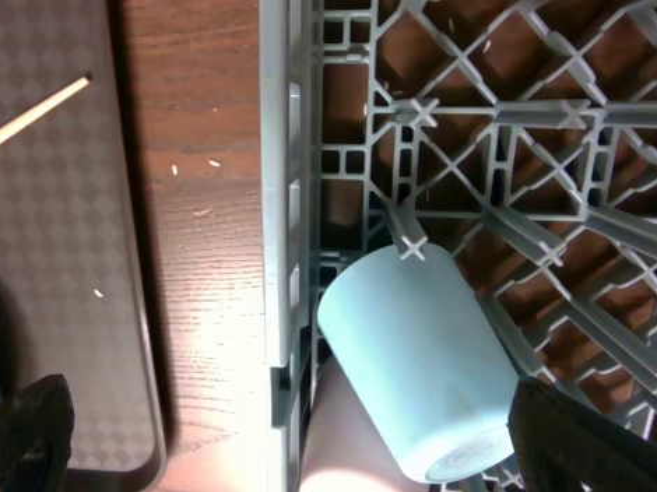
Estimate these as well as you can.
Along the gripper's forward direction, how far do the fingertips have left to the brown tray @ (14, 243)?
20.5 cm
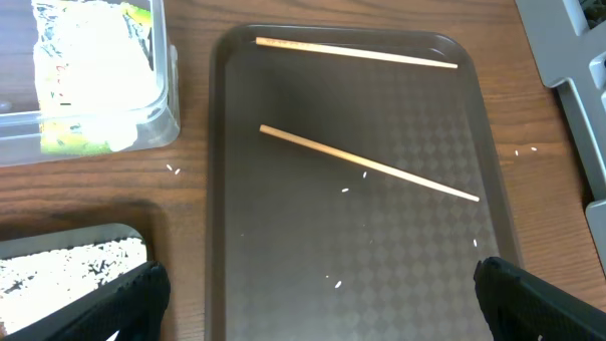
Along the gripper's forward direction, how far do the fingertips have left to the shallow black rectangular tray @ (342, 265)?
16.0 cm
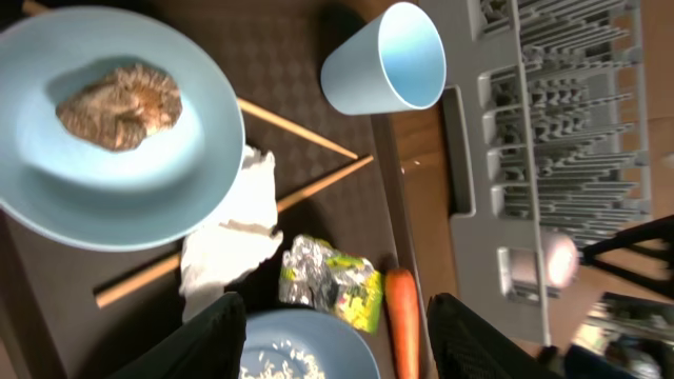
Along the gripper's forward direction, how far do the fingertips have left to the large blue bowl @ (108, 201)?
10.3 cm
